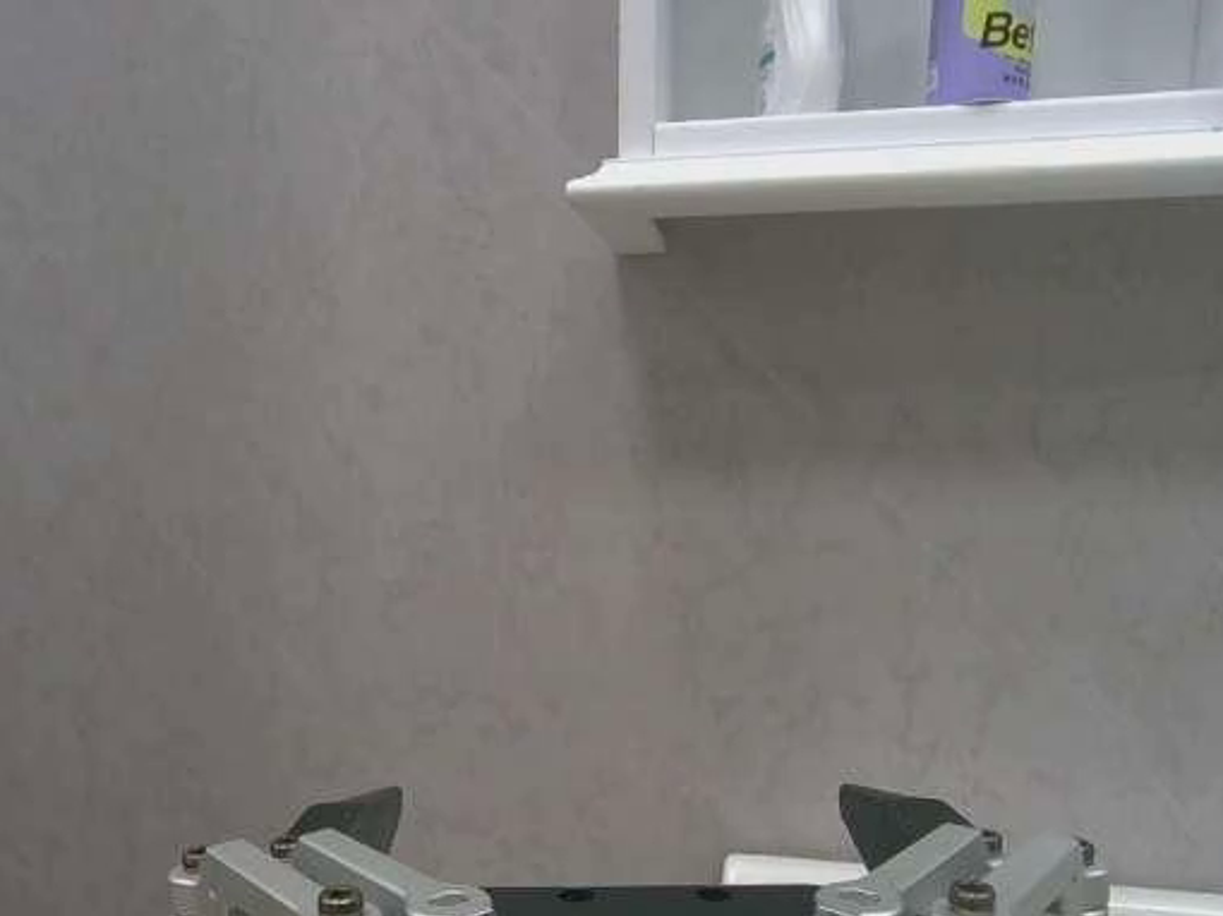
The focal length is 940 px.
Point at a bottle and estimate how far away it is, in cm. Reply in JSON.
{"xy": [984, 37], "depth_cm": 45.4}
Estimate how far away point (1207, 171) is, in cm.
41.9
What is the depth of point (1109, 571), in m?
0.526
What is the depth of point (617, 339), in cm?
56.2
